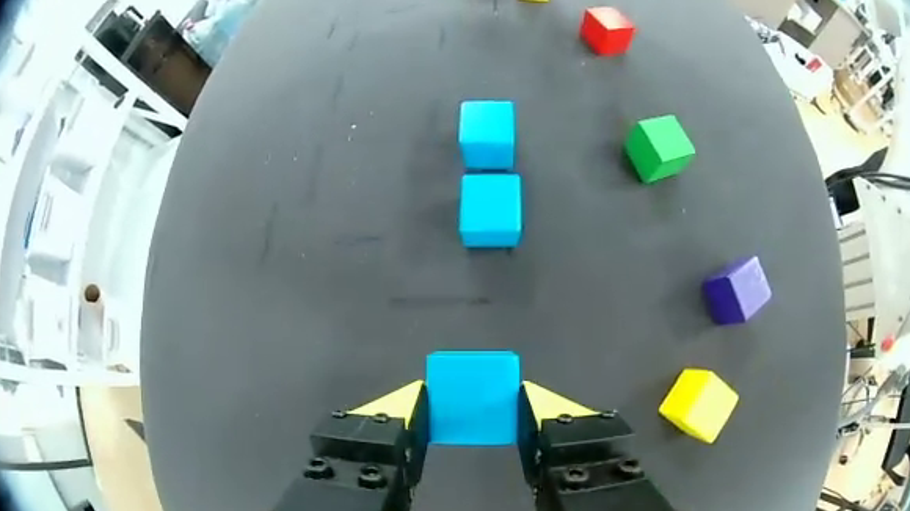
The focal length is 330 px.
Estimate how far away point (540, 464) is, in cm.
7.5
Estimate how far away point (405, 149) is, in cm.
20.8
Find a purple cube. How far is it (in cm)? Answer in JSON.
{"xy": [736, 292], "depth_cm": 14.1}
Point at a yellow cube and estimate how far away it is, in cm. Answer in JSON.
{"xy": [698, 403], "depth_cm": 13.2}
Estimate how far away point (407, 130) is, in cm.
21.1
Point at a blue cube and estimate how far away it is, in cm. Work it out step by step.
Position in the image: (485, 119)
Endpoints: (458, 135), (513, 135)
Span in pixels = 513 - 458 = 55 px
True span: about 3.0 cm
Distance from the camera = focal length * true span / span in pixels = 330 * 3.0 / 55 = 18.0 cm
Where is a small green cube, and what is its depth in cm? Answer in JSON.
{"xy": [661, 148], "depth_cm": 16.2}
